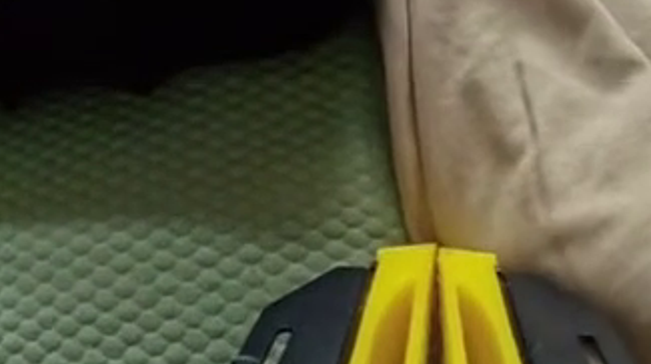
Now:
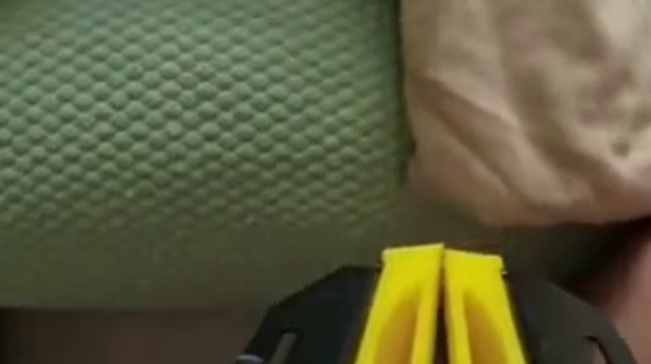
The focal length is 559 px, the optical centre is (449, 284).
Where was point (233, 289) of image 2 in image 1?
out of view
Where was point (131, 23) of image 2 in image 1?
out of view
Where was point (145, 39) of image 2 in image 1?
out of view
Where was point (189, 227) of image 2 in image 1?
out of view
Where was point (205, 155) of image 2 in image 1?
out of view
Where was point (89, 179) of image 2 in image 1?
out of view
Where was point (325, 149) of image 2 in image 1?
out of view
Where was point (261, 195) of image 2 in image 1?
out of view
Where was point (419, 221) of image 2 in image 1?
out of view
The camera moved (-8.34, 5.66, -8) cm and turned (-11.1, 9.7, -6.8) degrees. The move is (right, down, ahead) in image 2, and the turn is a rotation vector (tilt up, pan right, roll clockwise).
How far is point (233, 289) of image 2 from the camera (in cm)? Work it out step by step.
Same point in image 1: out of view, so can't triangulate
Estimated depth ≈ 25.3 cm
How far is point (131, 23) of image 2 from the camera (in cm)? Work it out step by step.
Same point in image 1: out of view, so can't triangulate
Estimated depth ≈ 18.7 cm
